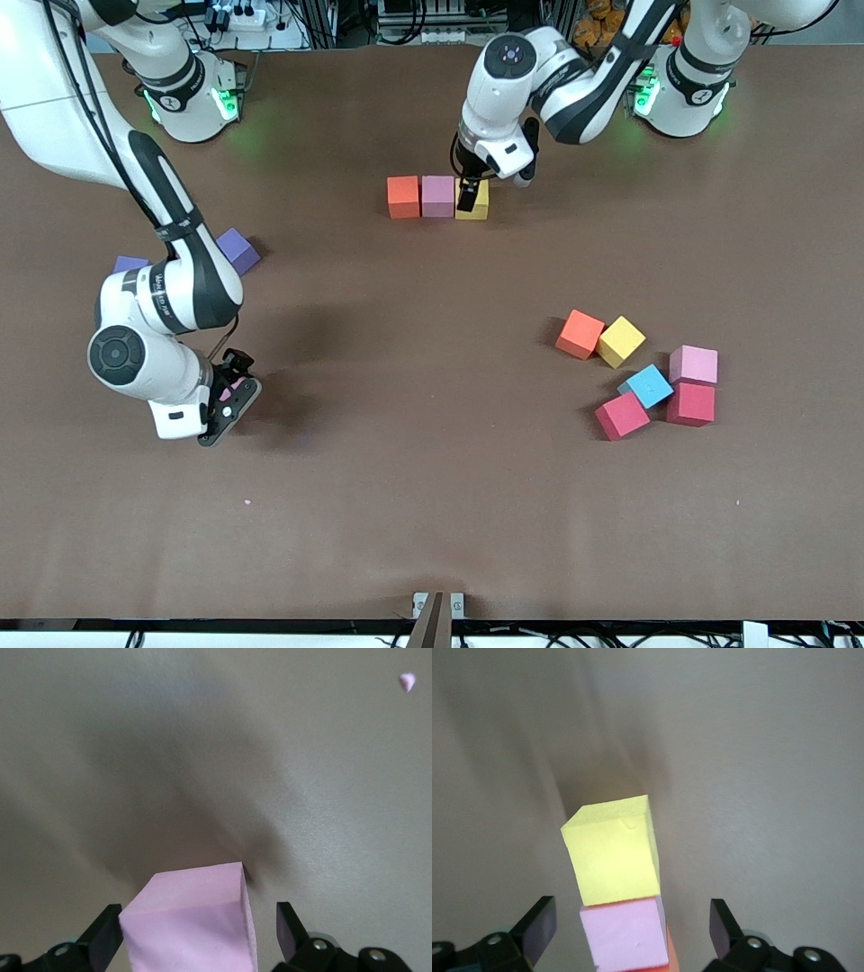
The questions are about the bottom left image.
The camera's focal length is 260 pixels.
**Question:** Camera-to-light pink foam cube at <192, 925> range?
**Answer:** 12.4 centimetres

